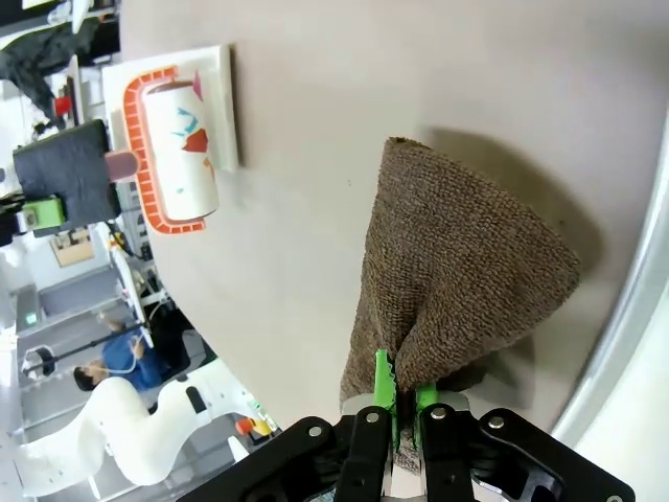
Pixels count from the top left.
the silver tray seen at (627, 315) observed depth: 9.1 cm
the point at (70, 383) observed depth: 318.2 cm
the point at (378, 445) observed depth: 8.7 cm
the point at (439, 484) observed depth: 7.1 cm
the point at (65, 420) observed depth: 278.3 cm
